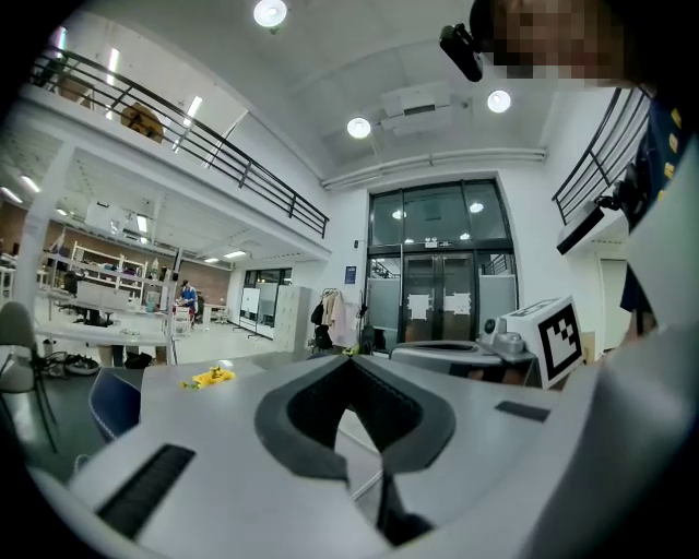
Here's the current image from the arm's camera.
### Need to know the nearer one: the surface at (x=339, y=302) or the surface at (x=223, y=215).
surface at (x=223, y=215)

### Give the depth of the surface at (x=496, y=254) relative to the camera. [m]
3.00

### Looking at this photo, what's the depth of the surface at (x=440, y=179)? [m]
3.63

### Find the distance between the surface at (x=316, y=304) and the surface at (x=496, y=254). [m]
4.64

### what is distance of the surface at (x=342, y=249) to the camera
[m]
4.44

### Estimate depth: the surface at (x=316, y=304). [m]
4.41

